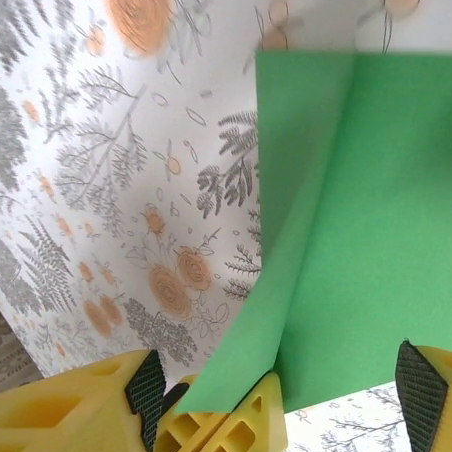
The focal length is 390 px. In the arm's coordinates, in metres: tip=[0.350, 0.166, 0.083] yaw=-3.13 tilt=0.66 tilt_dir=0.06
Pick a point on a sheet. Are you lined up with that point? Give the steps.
Sheet: at (404, 207)
Spot straight below the gripper: (396, 242)
Offset right in the picture ~ 0.001 m
Offset up in the picture ~ 0.014 m
Picture right, in the arm's axes = (cos(yaw), sin(yaw)) = (cos(-3.13), sin(-3.13)) = (-1.000, -0.012)
Picture up, in the arm's axes = (-sin(yaw), cos(yaw)) = (0.012, -1.000)
Move = offset right * picture right + offset up * picture up = 0.001 * (-1.000, -0.012) + 0.014 * (0.012, -1.000) = (-0.001, -0.014) m
New position = tip + move = (0.350, 0.166) + (-0.001, -0.014) = (0.349, 0.152) m
Distance to move = sqrt((-0.001)**2 + (-0.014)**2) = 0.014 m
Lined up (within 0.02 m)? 0.014 < 0.02, so yes
